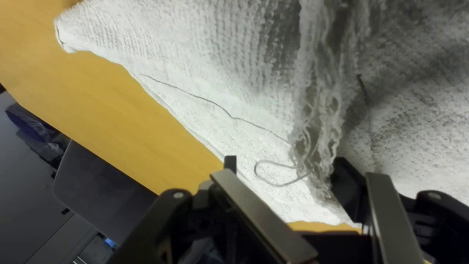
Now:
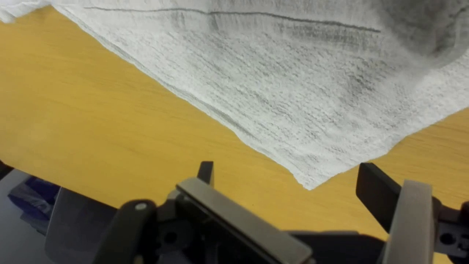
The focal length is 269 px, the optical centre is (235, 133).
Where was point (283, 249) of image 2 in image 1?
on the gripper
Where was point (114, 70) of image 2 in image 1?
[149, 102]
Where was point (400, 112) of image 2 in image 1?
hidden
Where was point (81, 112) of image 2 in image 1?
[110, 109]
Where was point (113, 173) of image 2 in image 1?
[125, 150]
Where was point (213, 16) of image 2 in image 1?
[236, 120]
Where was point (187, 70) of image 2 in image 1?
[208, 130]
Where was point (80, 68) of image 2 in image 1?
[120, 88]
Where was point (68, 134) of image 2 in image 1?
[93, 115]
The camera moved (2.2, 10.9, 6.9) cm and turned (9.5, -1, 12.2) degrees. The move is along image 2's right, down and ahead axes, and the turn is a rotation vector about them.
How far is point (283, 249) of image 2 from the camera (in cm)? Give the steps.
In image 1: it moves with the camera, so can't triangulate
Depth by eye ≈ 7.4 cm
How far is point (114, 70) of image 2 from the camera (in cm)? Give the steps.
In image 1: (149, 102)
Lens distortion: small
Corrected for the turn = (149, 102) rotated by (-9.5, 1, -12.2) degrees = (154, 165)
Shift in y = 165 - 70 = 95 px
Pixels from centre = 165 - 133 = 32 px
Depth = (focal length · move down - pixels from centre · move ahead) / shift = (269 · 10.9 - 32 · 6.9) / 95 = (2932.1 - 220.8) / 95 = 2711.3 / 95 = 28.5 cm
